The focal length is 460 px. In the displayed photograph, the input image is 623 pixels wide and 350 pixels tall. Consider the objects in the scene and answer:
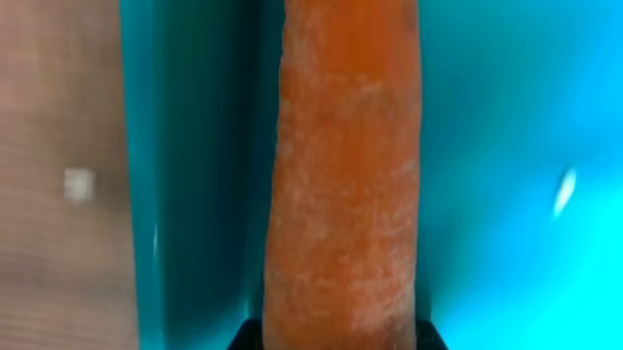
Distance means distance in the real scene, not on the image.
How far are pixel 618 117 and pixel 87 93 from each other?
0.301 feet

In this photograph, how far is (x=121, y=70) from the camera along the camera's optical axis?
0.270 feet

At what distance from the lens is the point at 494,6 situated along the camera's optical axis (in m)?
0.069

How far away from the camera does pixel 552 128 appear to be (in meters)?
0.075

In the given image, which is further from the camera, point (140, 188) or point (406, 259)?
point (140, 188)

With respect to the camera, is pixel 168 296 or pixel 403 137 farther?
pixel 168 296

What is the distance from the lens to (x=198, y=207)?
9.0cm

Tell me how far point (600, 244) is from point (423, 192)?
3.6cm

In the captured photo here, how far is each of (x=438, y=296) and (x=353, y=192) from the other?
41 millimetres

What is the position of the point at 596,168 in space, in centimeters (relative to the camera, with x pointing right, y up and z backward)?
(5.0, 0.1, -7.7)

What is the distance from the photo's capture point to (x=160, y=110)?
0.082m

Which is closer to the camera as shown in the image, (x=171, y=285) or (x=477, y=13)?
(x=477, y=13)

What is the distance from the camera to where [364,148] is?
6.3 centimetres

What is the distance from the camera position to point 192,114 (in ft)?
0.272

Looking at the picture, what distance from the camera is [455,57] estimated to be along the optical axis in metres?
0.072

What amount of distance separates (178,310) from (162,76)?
0.164 feet

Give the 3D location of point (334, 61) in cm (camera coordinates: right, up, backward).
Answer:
(0.3, 1.5, -6.2)

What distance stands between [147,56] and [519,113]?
62 millimetres

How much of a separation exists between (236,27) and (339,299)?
4.7cm

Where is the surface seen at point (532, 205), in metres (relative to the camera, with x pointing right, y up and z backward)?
(0.040, -0.006, -0.081)

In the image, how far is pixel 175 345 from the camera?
103mm
